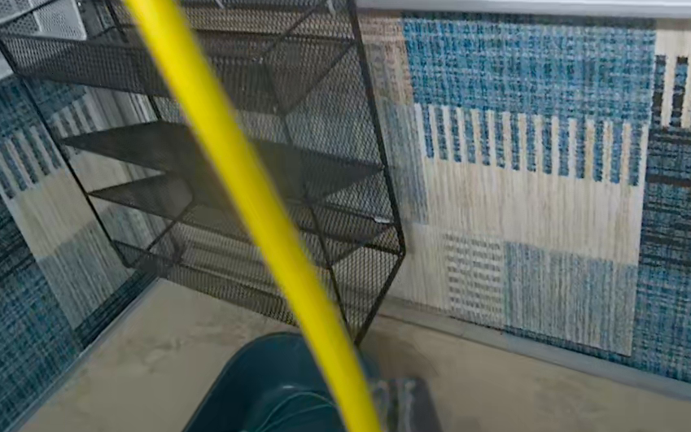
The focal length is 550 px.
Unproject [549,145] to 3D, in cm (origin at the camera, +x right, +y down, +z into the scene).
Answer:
(18.9, -6.1, 48.8)

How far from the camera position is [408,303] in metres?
0.69

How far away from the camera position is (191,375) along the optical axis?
26.76 inches

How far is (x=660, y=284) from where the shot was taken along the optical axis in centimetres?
51.5

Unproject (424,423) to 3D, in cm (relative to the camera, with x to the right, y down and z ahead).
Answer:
(1.2, 2.8, 8.7)

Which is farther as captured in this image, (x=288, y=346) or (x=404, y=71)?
(x=288, y=346)

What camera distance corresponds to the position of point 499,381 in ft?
1.92

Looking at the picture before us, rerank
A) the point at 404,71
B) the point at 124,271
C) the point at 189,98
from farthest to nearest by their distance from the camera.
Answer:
the point at 124,271 > the point at 404,71 > the point at 189,98

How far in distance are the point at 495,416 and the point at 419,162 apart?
0.24 metres

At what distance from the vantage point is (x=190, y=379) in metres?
0.67

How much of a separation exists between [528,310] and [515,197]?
0.14 m

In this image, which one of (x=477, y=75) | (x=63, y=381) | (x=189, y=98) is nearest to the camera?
(x=189, y=98)

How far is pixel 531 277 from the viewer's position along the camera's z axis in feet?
1.93

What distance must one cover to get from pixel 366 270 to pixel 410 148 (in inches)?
5.40

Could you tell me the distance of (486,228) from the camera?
58.2cm

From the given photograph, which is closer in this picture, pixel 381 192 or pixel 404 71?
pixel 404 71

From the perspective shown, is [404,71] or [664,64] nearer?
[664,64]

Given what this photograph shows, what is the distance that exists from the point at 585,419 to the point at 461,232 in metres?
0.20

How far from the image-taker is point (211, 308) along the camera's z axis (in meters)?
0.75

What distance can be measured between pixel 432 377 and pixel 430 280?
0.343 ft

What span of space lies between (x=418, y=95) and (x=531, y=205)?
5.95 inches

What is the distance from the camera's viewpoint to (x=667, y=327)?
0.54m

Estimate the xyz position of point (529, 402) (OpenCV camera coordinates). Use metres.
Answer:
(0.181, 0.164, 0.561)
